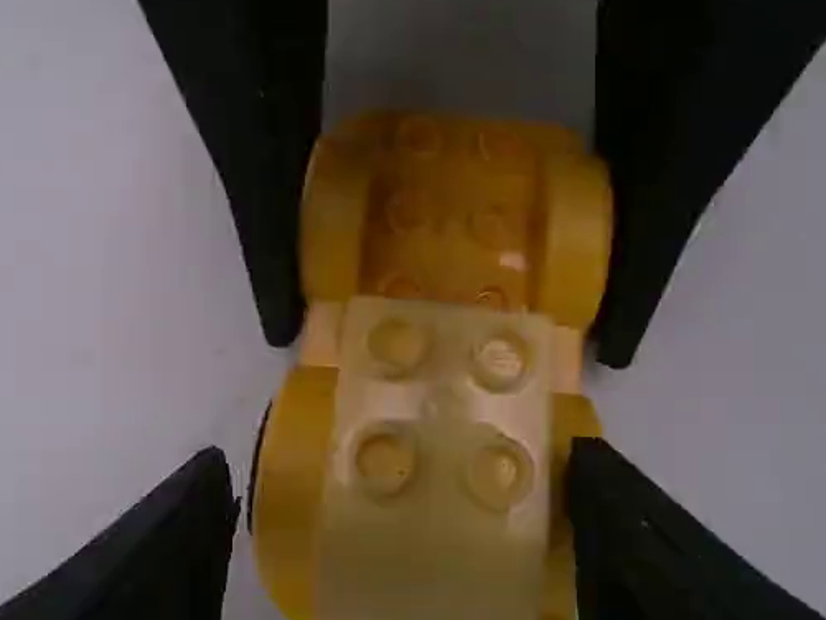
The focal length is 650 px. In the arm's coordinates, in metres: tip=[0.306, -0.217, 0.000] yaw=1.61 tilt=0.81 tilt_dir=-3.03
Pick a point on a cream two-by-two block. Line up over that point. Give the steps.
Cream two-by-two block: at (434, 505)
Where the gripper would land: (401, 479)
Error right in the image ≈ 0.005 m
Error up in the image ≈ -0.003 m
Image right, in the arm's axes = (cos(yaw), sin(yaw)) = (cos(1.61), sin(1.61)) = (-0.039, 0.999)
Image up, in the arm's axes = (-sin(yaw), cos(yaw)) = (-0.999, -0.039)
Move = error right × image right + error up × image up = 0.005 × (-0.039, 0.999) + (-0.003) × (-0.999, -0.039) = (0.003, 0.005) m
Target = tip + move = (0.306, -0.217) + (0.003, 0.005) = (0.309, -0.212) m
Distance to move = √(0.003² + 0.005²) = 0.006 m
Lined up before moving (within 0.02 m)? 0.006 < 0.02, so yes
